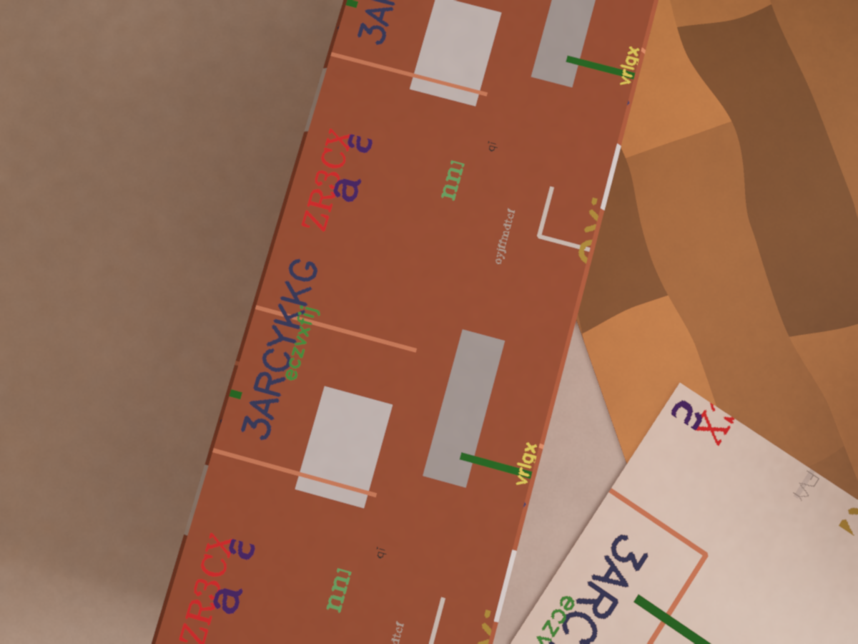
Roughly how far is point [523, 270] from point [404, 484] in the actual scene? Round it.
Around 4 cm.
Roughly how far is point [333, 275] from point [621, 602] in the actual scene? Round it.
Around 19 cm.
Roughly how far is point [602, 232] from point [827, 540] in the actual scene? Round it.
Around 11 cm.
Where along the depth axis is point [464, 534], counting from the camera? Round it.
Around 20 cm.
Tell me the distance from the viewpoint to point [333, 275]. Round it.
Around 21 cm.
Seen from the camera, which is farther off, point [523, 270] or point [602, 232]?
Point [602, 232].
